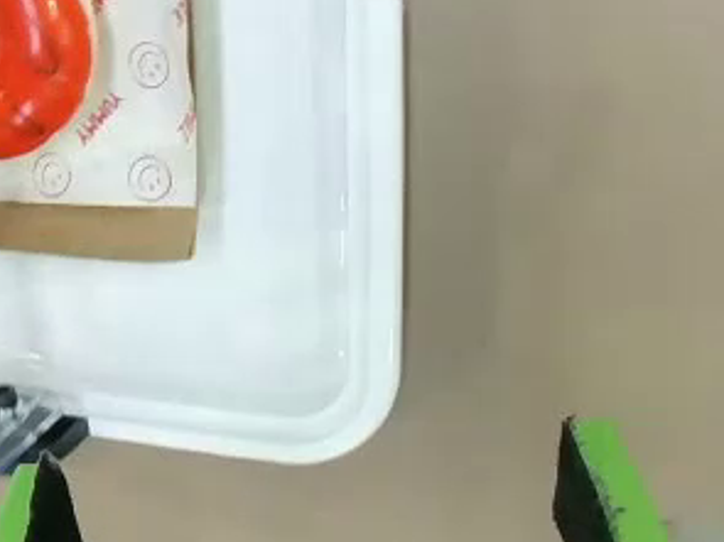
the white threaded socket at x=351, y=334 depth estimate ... Not found
